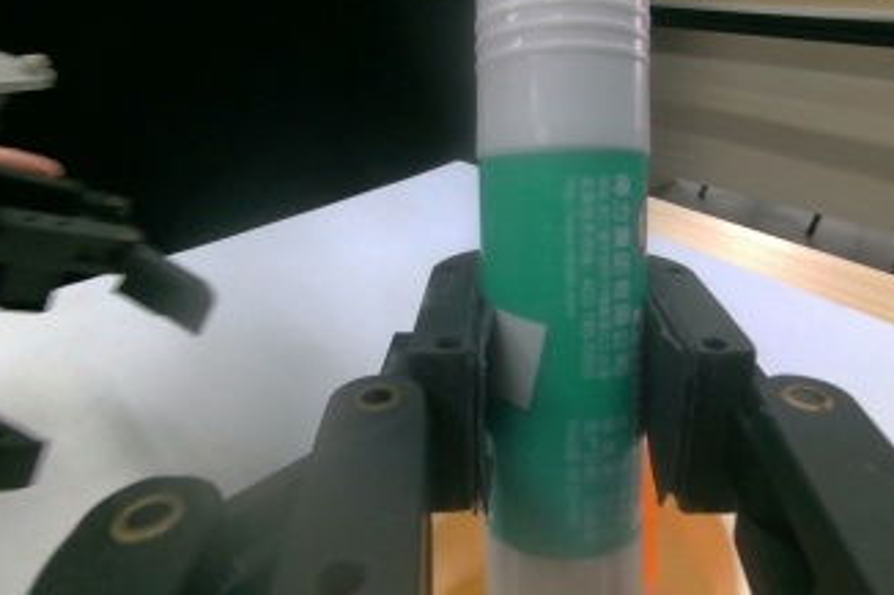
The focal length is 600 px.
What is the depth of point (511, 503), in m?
0.095
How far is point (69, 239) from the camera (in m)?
0.230
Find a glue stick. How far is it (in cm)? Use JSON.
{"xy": [560, 23], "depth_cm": 8.3}
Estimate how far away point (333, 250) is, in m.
0.469
